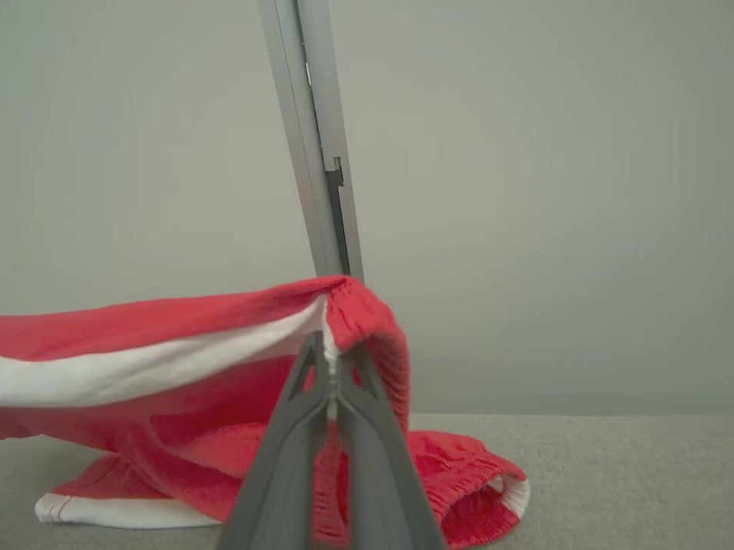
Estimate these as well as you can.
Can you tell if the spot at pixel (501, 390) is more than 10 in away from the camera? Yes.
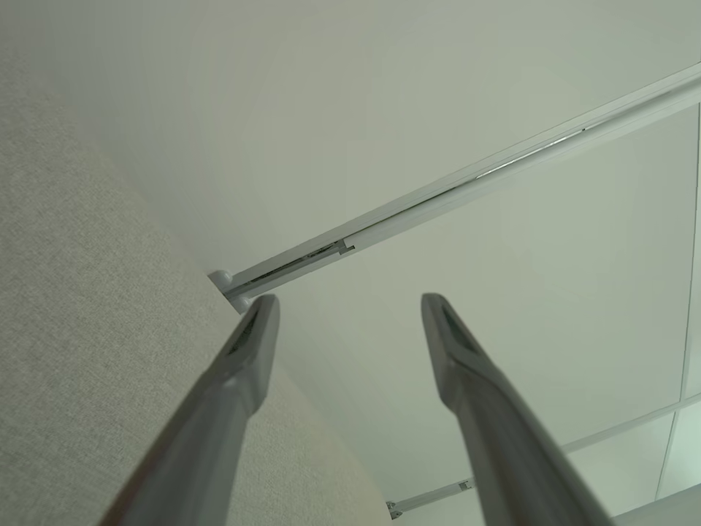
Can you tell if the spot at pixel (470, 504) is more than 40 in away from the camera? Yes.
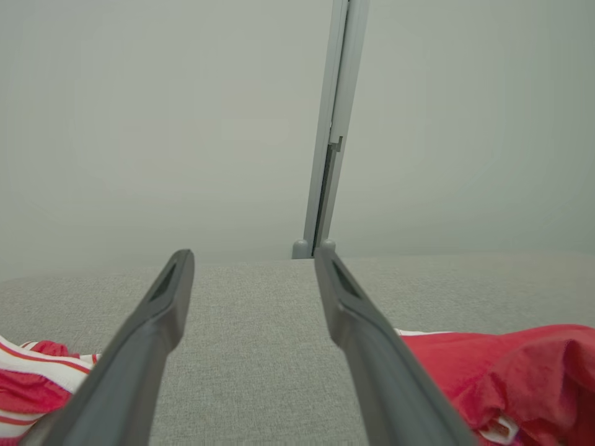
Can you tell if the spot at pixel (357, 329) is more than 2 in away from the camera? Yes.
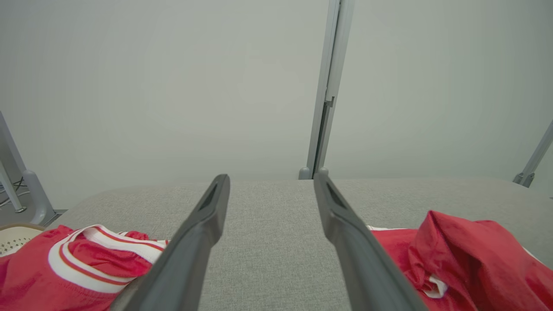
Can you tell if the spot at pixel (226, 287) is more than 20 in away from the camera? No.
